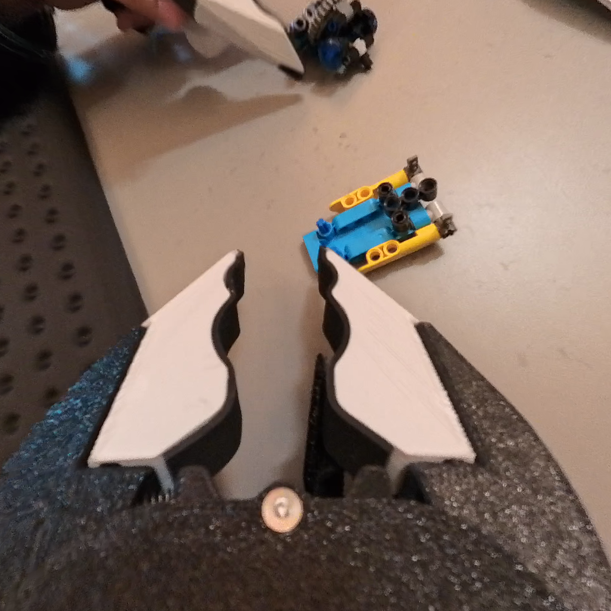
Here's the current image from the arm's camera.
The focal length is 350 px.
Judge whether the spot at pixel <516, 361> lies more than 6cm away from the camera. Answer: Yes.
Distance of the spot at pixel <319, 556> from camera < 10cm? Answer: Yes.
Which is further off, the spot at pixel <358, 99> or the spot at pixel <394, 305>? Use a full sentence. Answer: Of the spot at pixel <358, 99> and the spot at pixel <394, 305>, the one with the larger depth is the spot at pixel <358, 99>.
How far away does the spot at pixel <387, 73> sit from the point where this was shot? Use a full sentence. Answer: The distance between the lens and the spot at pixel <387, 73> is 19.8cm.
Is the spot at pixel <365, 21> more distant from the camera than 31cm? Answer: No.
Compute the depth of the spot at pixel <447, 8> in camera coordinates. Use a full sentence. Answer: In camera coordinates, the spot at pixel <447, 8> has a depth of 20.1cm.
